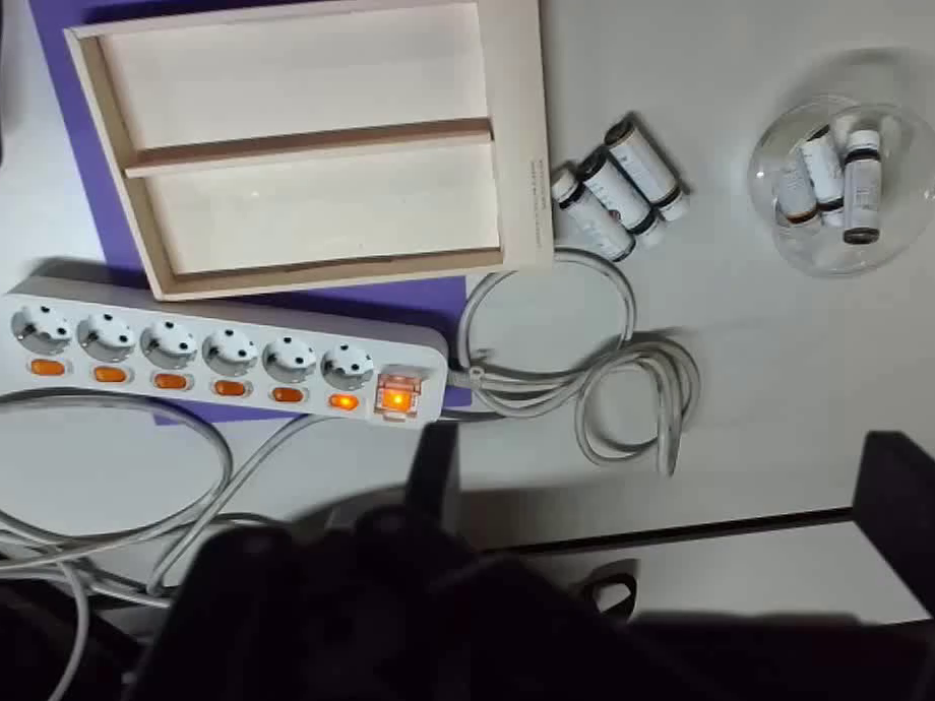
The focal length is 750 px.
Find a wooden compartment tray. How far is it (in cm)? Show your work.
Location: (519, 131)
Edge pixels: (110, 164), (546, 125)
Apparent size = √((546 - 110)² + (164 - 125)²) = 438 px
True size ≈ 28.6 cm
Depth = focal length · true size / apparent size = 750 · 28.6 / 438 = 49.0 cm
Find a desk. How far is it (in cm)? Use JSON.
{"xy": [783, 375], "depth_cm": 65.1}
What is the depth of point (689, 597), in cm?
76.9
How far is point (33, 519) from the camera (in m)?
0.64
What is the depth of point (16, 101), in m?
0.48
